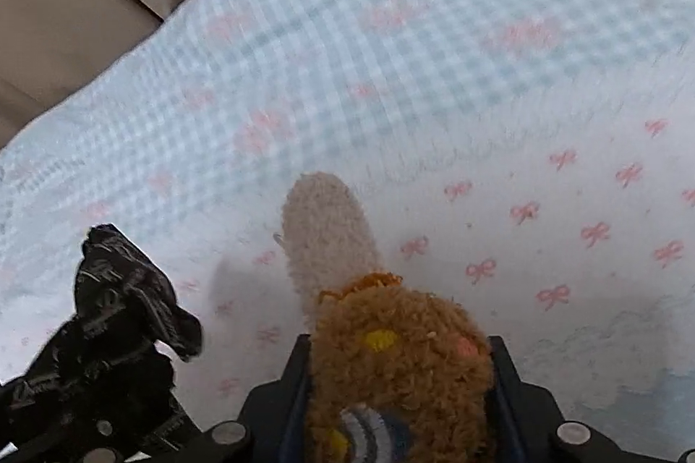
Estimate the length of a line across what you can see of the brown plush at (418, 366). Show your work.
True size ≈ 4.2 cm
Opposite edges: (310, 377), (491, 360)
Size in the image = sqrt((491 - 310)^2 + (377 - 360)^2) = 182 px
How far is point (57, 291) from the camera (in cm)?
32.1
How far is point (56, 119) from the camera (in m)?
0.504
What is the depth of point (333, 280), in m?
0.119
